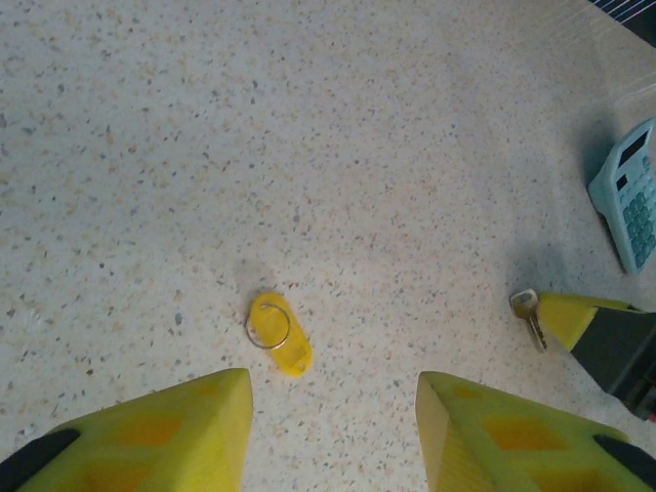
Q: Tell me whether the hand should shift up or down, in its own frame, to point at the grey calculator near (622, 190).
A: down
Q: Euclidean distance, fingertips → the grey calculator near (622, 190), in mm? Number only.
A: 445
